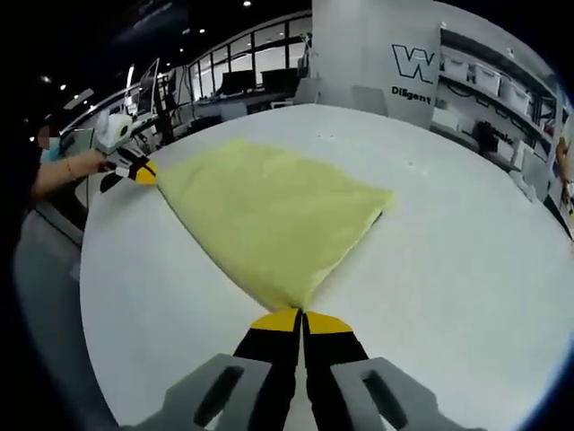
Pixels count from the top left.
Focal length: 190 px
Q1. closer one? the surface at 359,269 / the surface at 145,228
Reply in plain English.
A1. It's the surface at 359,269.

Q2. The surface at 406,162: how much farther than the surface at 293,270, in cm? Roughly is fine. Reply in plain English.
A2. The surface at 406,162 is farther by 18cm.

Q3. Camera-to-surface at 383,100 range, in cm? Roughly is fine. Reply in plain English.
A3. 155cm, roughly.

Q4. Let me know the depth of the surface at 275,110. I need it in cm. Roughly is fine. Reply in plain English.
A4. 78cm.

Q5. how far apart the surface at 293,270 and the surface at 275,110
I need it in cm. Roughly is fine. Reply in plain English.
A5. Looks like 86cm.

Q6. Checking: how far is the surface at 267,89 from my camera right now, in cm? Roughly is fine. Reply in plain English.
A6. 245cm from the camera.

